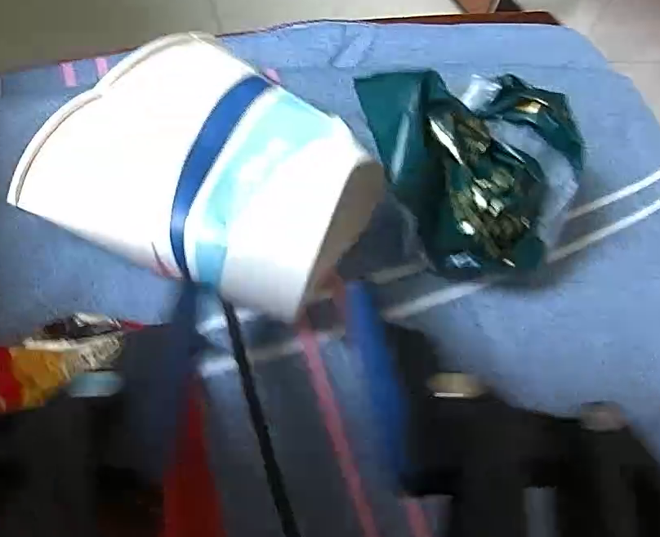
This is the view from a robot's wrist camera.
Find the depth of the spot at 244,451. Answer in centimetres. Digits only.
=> 13.6
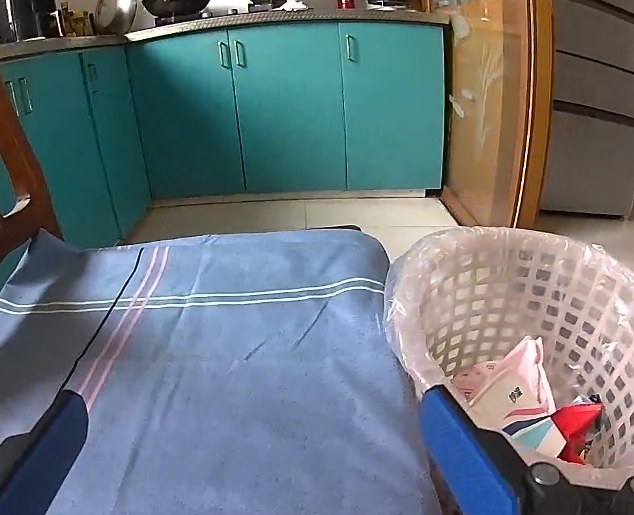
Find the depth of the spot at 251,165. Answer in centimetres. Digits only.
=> 161.7
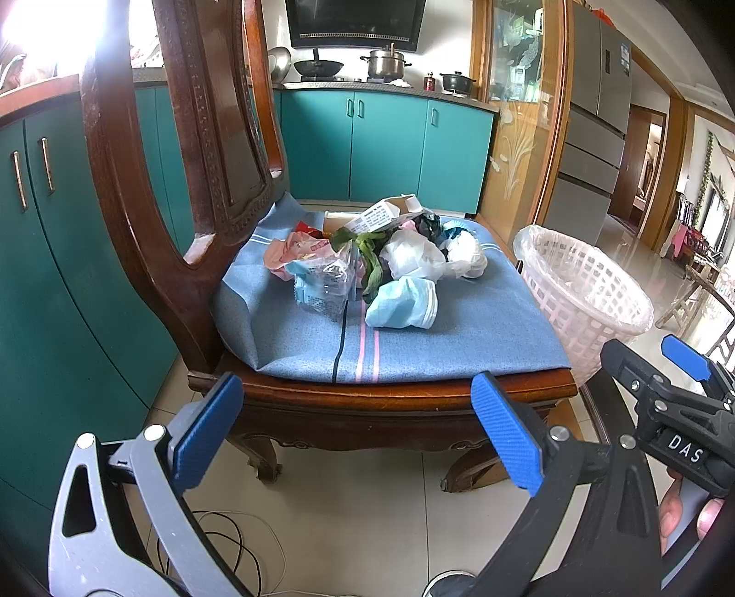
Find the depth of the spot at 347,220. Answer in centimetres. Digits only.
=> 42.4
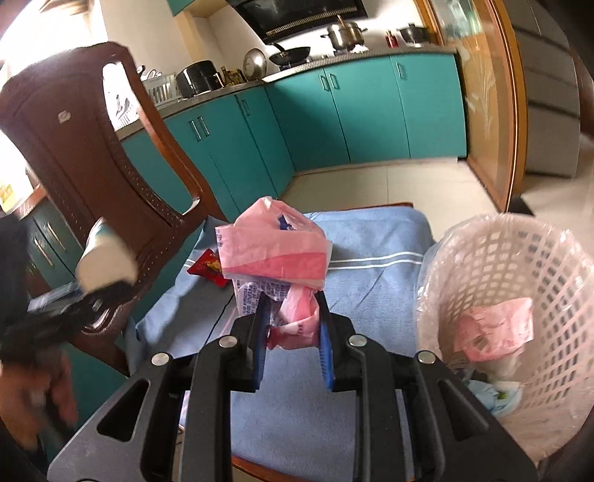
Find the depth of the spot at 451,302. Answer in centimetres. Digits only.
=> 24.1
